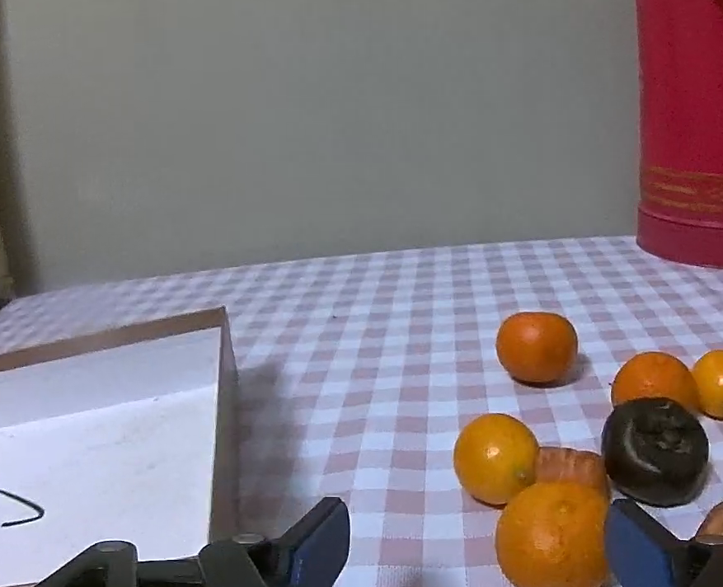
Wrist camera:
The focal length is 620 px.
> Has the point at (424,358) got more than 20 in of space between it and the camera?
no
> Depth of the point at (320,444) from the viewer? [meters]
0.280 m from the camera.
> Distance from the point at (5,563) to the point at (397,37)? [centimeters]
It comes to 53.2 cm.
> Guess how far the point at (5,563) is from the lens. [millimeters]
The point at (5,563) sits about 213 mm away.
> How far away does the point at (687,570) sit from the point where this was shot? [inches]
Depth: 3.4 in.
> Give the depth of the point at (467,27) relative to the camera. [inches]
It's 21.7 in away.
